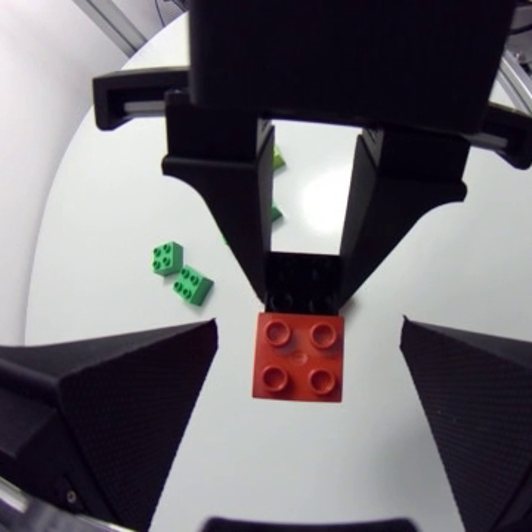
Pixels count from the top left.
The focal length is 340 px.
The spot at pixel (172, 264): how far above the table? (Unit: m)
about 0.017m

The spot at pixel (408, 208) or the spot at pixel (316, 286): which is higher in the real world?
the spot at pixel (408, 208)

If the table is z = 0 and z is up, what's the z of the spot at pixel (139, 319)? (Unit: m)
about 0.000m

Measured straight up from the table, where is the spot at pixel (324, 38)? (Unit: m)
about 0.257m

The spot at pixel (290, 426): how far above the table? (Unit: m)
about 0.000m

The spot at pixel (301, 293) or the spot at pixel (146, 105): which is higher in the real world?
the spot at pixel (146, 105)

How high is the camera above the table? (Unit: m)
about 0.277m

